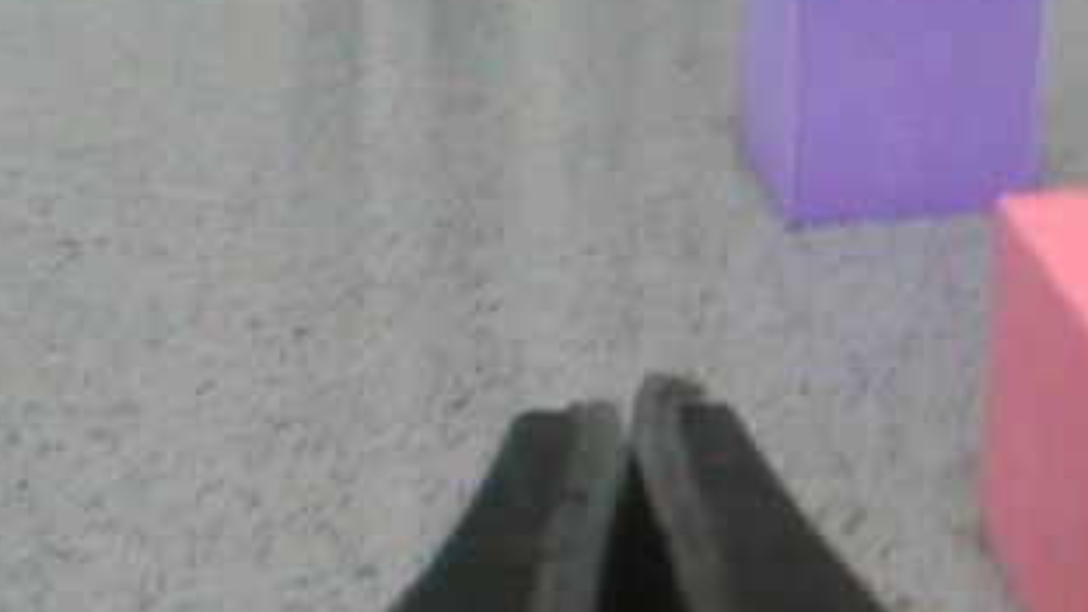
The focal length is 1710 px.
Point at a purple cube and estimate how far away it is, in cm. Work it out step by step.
Pixel: (890, 33)
Edge pixels: (743, 69), (1037, 69)
Size in pixels = 1037 - 743 = 294 px
Actual size ≈ 7.5 cm
Depth = focal length × actual size / size in pixels = 1710 × 7.5 / 294 = 43.6 cm
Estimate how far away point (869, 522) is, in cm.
29.6
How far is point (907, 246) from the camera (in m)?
0.40
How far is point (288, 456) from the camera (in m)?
0.32
